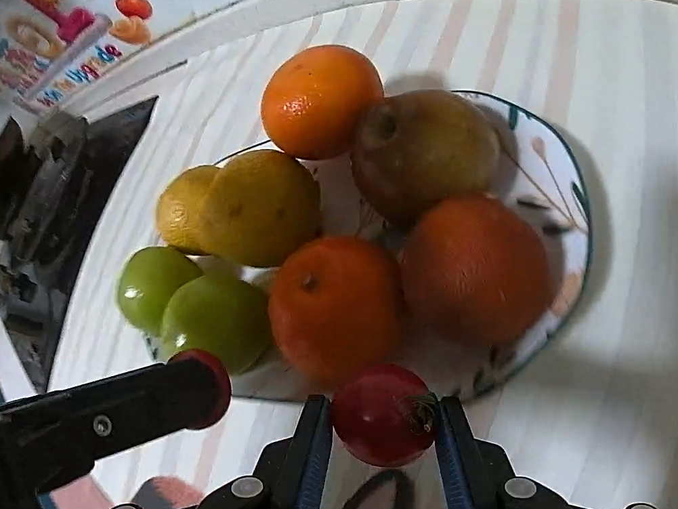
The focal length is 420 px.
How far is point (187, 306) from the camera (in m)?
0.189
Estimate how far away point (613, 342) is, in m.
0.158
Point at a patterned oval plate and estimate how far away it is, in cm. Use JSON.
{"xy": [537, 178], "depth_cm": 17.5}
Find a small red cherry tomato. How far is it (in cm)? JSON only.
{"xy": [383, 414], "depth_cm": 11.0}
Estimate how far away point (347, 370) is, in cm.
16.5
